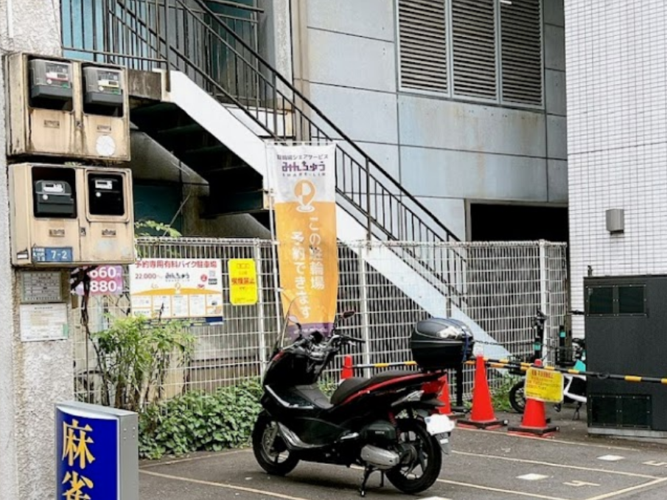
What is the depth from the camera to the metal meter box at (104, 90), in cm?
581.6
